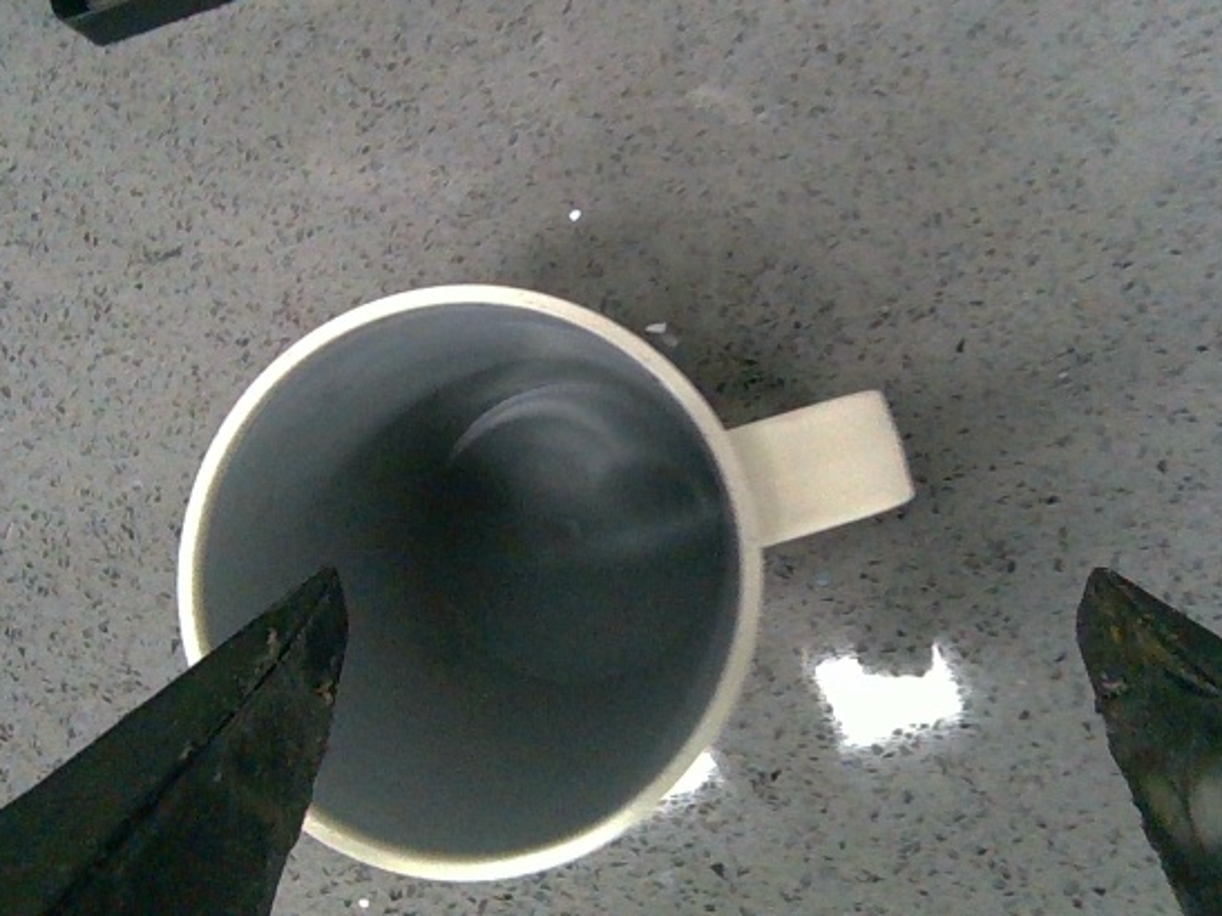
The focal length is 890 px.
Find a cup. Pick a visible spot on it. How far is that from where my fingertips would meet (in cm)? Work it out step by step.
Where the fingertips would meet: at (692, 590), depth ~ 10.0 cm
Cup: at (539, 514), depth ~ 21.6 cm
Ahead = object depth - fingertip depth = 21.6 - 10.0 = 11.6 cm
Right of the fingertips ~ -2.8 cm
Down from the fingertips ~ 0.8 cm
Total distance = sqrt(ahead**2 + right**2 + down**2) = sqrt(11.6**2 + (-2.8)**2 + 0.8**2) = 12.0 cm
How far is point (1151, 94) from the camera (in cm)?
21.2
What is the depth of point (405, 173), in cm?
23.0
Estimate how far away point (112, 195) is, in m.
0.239
